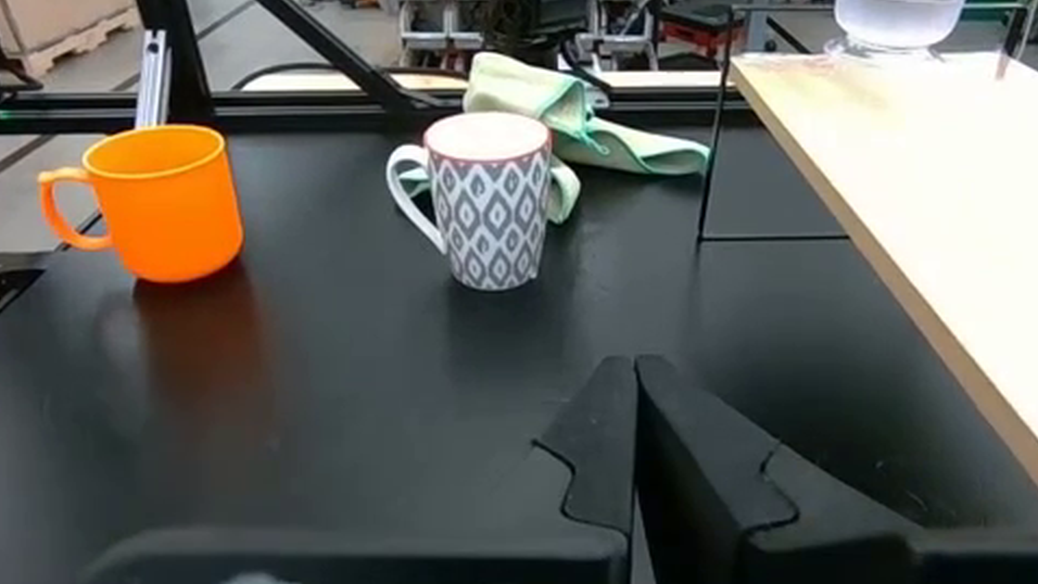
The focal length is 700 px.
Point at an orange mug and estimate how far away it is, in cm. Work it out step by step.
Position in the image: (198, 226)
Edges: (125, 134), (155, 281)
Apparent size = sqrt((155 - 125)^2 + (281 - 134)^2) = 150 px
Real size: about 10.5 cm
Depth = focal length * real size / apparent size = 700 * 10.5 / 150 = 49.0 cm
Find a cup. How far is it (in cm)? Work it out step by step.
Position in the image: (483, 153)
Edges: (467, 113), (467, 285)
Apparent size = 285 - 113 = 172 px
Real size: about 11.9 cm
Depth = focal length * real size / apparent size = 700 * 11.9 / 172 = 48.4 cm
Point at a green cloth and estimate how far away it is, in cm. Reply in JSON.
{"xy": [517, 87], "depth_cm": 62.1}
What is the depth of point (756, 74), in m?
0.45
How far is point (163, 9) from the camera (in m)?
0.68
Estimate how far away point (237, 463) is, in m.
0.36
